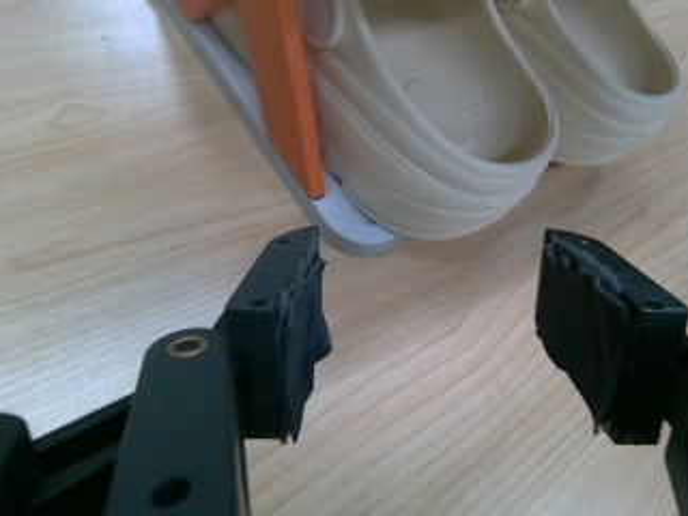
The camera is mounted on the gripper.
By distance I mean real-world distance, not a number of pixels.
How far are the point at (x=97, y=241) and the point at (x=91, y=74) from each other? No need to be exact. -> 83 millimeters
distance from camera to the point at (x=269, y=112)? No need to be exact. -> 195 millimeters
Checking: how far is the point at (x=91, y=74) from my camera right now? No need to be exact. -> 214 millimeters
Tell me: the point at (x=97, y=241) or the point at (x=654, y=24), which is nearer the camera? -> The point at (x=97, y=241)
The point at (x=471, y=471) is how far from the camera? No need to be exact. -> 178 millimeters
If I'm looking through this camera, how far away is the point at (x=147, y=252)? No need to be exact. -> 185 millimeters
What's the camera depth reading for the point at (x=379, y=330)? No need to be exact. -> 194 millimeters
